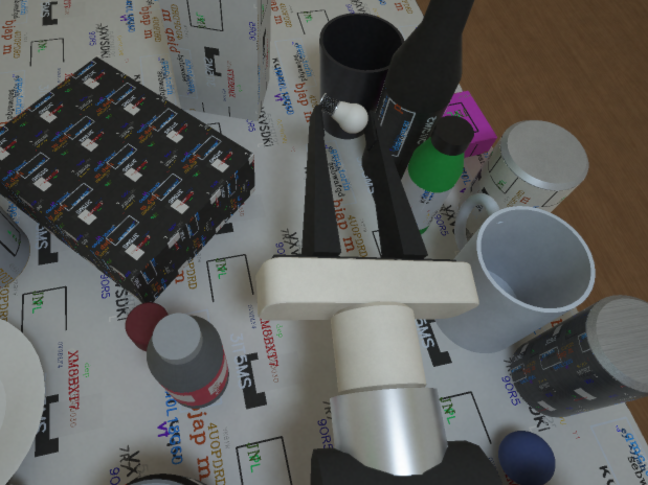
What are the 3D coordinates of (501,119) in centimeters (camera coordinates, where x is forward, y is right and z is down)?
(149.5, 53.0, -37.0)

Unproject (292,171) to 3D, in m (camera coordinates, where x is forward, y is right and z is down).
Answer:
(0.518, -0.034, -0.076)

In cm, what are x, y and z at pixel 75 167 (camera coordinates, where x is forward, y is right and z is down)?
(41.7, -22.0, -6.7)

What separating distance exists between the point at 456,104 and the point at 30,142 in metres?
0.436

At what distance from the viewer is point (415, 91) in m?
0.401

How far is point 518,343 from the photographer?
18.12 inches

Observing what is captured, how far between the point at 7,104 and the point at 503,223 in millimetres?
528

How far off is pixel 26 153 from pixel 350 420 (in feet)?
1.188

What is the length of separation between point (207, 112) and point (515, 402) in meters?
0.422

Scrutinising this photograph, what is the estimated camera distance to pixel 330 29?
47.4 cm

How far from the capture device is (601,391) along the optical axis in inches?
13.81

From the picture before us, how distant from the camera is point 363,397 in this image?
0.275 meters

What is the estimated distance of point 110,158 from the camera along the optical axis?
42.6cm

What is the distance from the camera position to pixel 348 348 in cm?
29.5

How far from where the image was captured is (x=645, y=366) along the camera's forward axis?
0.332 meters

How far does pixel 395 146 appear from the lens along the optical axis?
1.525 feet

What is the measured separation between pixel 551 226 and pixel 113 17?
1.834ft

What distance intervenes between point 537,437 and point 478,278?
0.134 metres
